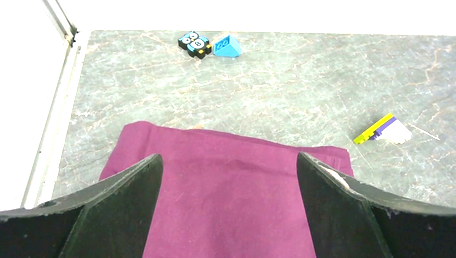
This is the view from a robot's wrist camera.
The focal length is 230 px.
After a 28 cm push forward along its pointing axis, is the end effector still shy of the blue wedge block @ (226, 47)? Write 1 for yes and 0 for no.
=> 1
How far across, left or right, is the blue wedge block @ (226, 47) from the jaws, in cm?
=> 0.8 cm left or so.
